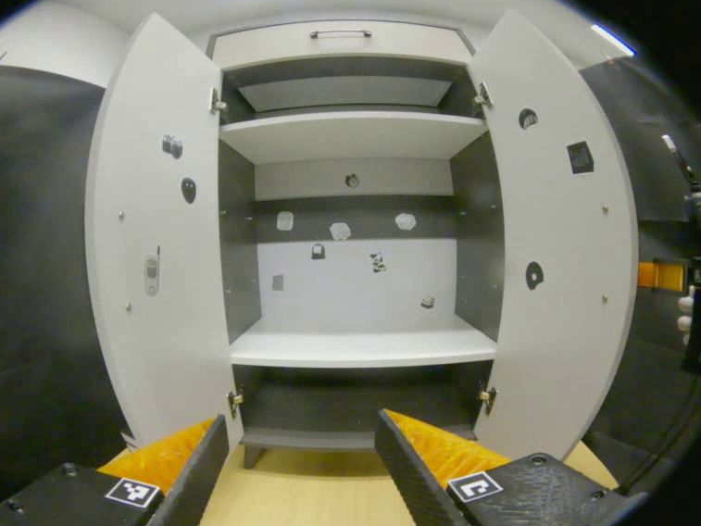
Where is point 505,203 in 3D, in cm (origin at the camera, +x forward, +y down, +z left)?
(42.1, -11.1, -25.0)

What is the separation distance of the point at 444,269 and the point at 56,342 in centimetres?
113.2

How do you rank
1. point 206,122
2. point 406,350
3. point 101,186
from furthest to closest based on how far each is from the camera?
point 406,350
point 206,122
point 101,186

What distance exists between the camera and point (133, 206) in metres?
0.220

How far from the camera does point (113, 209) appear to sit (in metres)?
0.191

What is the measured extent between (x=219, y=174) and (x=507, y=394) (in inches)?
24.60

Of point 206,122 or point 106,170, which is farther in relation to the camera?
point 206,122

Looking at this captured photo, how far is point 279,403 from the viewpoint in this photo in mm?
576

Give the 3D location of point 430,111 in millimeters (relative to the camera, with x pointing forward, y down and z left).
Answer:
(655, -443, -221)

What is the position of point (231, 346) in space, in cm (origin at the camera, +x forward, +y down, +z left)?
(47.0, 16.7, 20.6)

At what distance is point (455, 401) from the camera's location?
1.877 feet

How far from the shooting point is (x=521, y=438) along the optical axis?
0.979 ft

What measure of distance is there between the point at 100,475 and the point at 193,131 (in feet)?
1.385

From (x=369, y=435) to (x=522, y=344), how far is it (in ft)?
1.100

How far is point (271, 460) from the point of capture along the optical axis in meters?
0.503

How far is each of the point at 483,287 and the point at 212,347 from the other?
19.48 inches

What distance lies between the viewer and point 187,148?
0.315m

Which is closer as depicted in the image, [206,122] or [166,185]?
[166,185]

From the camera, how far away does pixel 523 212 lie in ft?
1.207

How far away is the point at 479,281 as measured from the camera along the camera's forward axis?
22.01 inches

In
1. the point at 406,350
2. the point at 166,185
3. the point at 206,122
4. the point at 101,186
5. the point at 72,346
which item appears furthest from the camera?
the point at 72,346

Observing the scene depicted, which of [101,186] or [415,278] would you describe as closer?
[101,186]

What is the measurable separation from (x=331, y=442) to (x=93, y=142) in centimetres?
60.6
